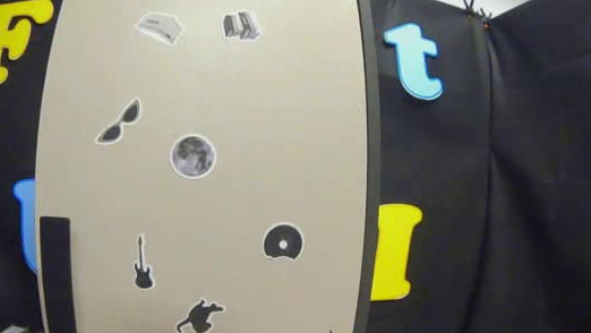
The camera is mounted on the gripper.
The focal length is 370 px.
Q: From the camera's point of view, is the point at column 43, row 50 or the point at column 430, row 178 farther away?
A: point at column 430, row 178
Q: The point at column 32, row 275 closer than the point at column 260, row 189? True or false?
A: False
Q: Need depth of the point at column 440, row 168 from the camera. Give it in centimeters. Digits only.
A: 91.3
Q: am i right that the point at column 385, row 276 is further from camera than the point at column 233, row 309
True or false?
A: True
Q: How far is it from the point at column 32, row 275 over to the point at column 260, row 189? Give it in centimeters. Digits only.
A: 69.8
